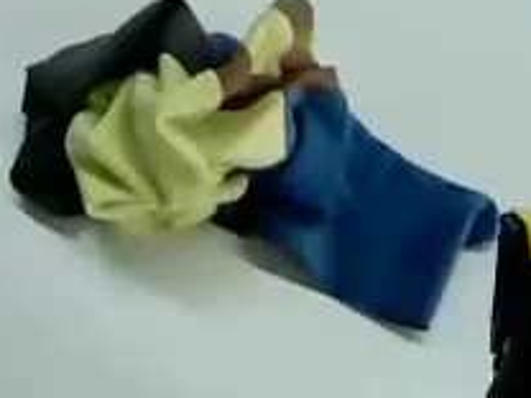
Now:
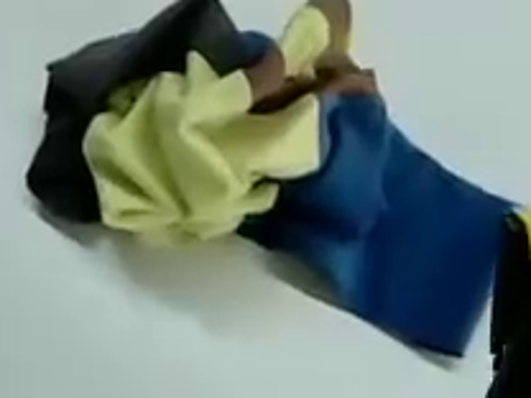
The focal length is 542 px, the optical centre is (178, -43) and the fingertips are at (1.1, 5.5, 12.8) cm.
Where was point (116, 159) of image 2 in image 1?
[97, 155]
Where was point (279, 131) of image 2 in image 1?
[248, 125]
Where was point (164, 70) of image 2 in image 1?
[138, 70]
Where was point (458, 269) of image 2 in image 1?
[422, 250]
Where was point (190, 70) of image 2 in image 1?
[162, 70]
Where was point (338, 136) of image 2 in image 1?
[303, 129]
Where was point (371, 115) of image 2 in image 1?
[334, 109]
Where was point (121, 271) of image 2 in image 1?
[102, 260]
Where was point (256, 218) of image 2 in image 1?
[229, 206]
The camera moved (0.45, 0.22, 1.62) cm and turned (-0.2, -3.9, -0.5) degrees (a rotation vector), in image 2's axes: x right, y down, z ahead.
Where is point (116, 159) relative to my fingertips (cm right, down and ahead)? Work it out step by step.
Same point in image 1: (97, 155)
Lens distortion: too large to triangulate
Depth ≈ 22.0 cm
Right of the camera ≈ -2.7 cm
Down from the camera ≈ 8.7 cm
From the fingertips = (right, down, depth) - fingertips = (-2.7, 8.7, 22.0) - (1.1, 5.5, 12.8) = (-3.8, 3.2, 9.2) cm
Between the fingers? no
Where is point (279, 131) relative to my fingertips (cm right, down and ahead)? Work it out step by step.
Same point in image 1: (248, 125)
Lens distortion: small
With the camera's turn undone = (248, 125) rotated by (0.2, 3.9, 0.5) degrees = (284, 126)
Disparity in x = 284 - 279 = 5 px, too small to triangulate
Depth ≈ 22.3 cm
Right of the camera ≈ 4.4 cm
Down from the camera ≈ 7.5 cm
From the fingertips = (right, down, depth) - fingertips = (4.4, 7.5, 22.3) - (1.1, 5.5, 12.8) = (3.3, 2.0, 9.5) cm
Between the fingers? no
